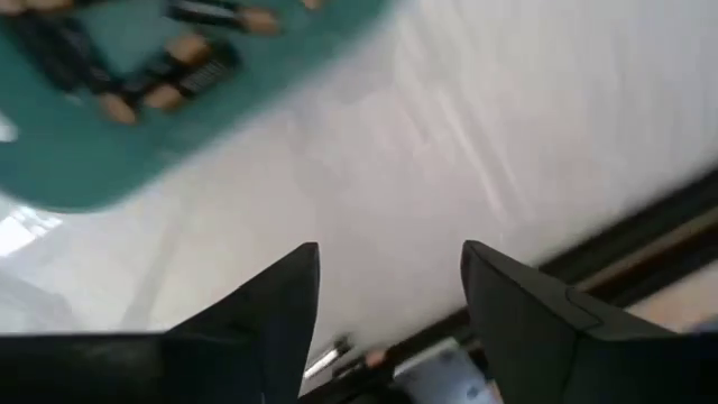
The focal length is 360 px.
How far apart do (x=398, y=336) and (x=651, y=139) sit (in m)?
0.216

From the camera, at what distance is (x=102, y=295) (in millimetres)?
218

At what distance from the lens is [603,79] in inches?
8.12

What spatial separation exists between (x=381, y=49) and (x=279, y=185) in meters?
0.089

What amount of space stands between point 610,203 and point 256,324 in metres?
0.271

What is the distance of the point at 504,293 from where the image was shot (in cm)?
8.2

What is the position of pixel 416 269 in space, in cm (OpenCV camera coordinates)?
(4.0, 4.5, 25.1)

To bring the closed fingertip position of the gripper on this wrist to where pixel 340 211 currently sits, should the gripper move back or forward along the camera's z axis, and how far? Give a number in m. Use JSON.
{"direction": "forward", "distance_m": 0.109}

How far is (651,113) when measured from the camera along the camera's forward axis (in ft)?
0.730

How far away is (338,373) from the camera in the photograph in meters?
0.284

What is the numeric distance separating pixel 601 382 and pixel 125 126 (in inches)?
7.72

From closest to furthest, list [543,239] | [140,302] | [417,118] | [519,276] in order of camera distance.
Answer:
[519,276] → [417,118] → [140,302] → [543,239]

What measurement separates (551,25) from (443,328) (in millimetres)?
207

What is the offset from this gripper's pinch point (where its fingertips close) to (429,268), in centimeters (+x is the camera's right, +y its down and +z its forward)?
(3.8, 2.6, 14.3)

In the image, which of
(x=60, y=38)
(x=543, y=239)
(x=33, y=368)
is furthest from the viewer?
(x=543, y=239)

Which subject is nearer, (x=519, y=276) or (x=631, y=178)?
(x=519, y=276)

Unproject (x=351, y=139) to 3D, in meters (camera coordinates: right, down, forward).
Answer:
(-0.003, -0.035, 0.198)

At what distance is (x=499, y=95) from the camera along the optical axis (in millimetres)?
200

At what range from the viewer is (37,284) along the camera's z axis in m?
0.207

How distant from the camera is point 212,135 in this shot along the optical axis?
18.4 cm

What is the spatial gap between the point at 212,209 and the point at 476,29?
0.167 m

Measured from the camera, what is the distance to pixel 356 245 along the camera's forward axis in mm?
232

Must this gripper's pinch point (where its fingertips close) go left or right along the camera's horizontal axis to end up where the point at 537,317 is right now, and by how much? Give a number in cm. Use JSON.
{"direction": "right", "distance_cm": 2.4}

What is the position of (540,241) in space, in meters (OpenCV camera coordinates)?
(0.128, 0.027, 0.257)

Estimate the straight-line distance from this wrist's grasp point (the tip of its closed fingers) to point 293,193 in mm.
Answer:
112

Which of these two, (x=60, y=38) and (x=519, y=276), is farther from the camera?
(x=60, y=38)

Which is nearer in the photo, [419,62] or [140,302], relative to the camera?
[419,62]
